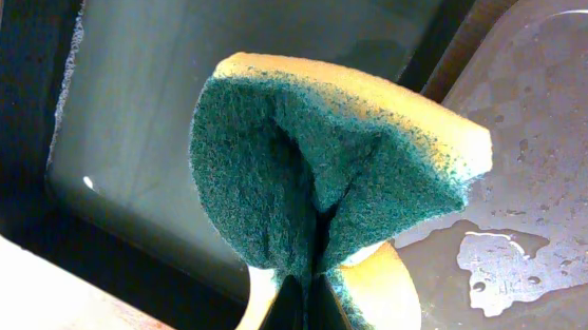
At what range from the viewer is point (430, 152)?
0.071 metres

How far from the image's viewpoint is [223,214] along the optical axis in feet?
0.320

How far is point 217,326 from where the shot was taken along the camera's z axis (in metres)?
0.210

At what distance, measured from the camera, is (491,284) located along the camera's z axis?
19.8cm

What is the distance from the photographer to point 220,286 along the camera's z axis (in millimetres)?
233

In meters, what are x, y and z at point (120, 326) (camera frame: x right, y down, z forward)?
(-0.135, 0.126, 0.270)

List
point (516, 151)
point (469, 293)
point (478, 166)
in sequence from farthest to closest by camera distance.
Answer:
point (469, 293) > point (516, 151) > point (478, 166)

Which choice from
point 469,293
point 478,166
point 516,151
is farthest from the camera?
point 469,293

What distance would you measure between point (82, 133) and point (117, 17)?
0.077 m

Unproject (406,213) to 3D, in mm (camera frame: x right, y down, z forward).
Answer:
(26, 11, 76)

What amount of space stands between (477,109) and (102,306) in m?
0.295

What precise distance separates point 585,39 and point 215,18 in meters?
0.184

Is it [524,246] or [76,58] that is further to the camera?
[76,58]

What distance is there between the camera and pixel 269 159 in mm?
89

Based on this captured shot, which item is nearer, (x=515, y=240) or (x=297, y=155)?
(x=297, y=155)

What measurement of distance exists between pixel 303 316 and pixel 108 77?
193 millimetres

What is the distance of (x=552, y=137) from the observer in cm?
17.0

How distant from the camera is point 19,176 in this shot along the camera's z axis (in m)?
0.224

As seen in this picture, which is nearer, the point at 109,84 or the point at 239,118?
the point at 239,118

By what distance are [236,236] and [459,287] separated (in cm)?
16.7

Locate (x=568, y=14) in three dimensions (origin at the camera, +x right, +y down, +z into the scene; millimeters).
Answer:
(129, -71, 155)

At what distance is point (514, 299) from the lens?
197 millimetres

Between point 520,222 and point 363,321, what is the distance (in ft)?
0.458
